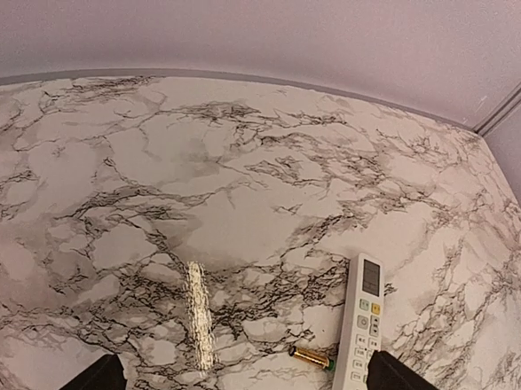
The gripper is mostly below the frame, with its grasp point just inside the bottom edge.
Query: What advance is still needed to bring the fingertips level with the battery located at x=311, y=357? Give it in centimetres. A rough figure will do. Just the number.
Result: 11
Query: In this picture, the remote control located at x=359, y=326 is left of the gripper or right?
Result: right
Query: The battery located at x=311, y=357 - right of the hand or not?
Result: yes
Query: How far must you still advance to be level with the remote control located at x=359, y=326? Give it in centimetres. A rough figure will do. Just the number.
Result: 12
